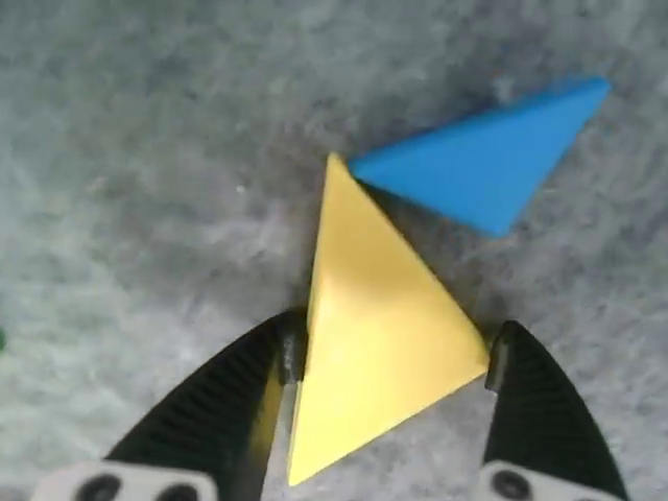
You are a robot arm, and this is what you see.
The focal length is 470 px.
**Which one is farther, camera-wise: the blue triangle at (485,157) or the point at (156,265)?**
The point at (156,265) is deeper.

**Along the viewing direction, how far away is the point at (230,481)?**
Somewhere near 7.6 centimeters.

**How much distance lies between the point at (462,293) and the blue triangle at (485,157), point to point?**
Just about 3.8 centimeters.

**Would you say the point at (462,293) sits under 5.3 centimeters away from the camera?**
No

